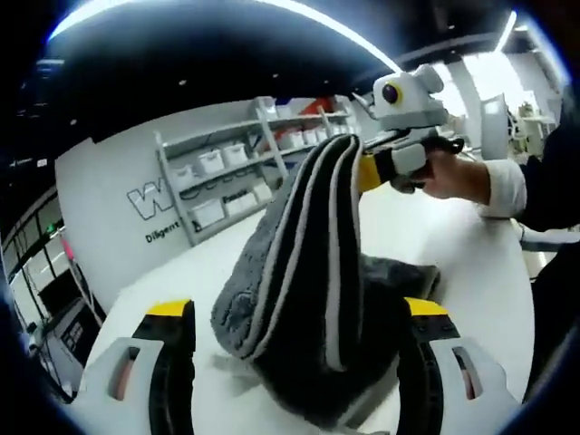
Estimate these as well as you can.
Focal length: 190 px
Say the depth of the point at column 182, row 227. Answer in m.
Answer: 2.345 m.
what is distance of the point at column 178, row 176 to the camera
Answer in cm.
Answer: 195.0 cm.
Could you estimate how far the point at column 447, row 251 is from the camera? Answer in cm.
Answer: 18.5 cm.
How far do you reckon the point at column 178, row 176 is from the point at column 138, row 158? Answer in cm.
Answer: 86.8 cm.
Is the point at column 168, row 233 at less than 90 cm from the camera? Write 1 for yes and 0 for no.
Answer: 0
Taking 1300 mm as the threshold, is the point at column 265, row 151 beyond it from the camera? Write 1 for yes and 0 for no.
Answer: 1
